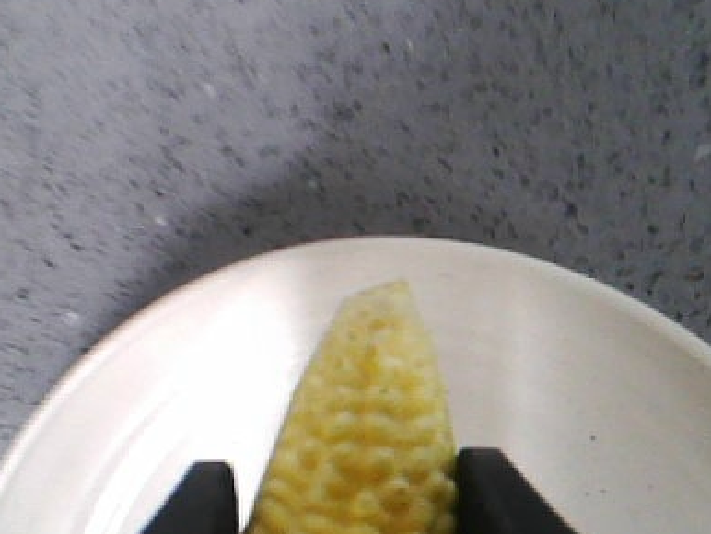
Suppose you drive the end effector forward by 10 centimetres. Would you still come up short of the plate? (Y/N)
Answer: N
Give me the side offset to the plate, measured from the fingertips. Roughly is fine. Spell it out.
Answer: Six centimetres to the right
